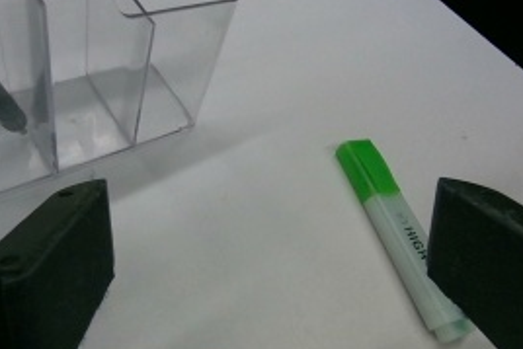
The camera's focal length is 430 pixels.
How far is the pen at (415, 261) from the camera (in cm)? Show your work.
Physical size: about 11.9 cm
Edges: (352, 141), (455, 338)
Size in the image = sqrt((455 - 352)^2 + (338 - 141)^2) = 222 px
Distance = focal length * physical size / size in the image = 430 * 11.9 / 222 = 23.0 cm
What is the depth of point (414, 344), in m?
0.21
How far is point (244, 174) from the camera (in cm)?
23.9
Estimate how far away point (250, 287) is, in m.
0.20
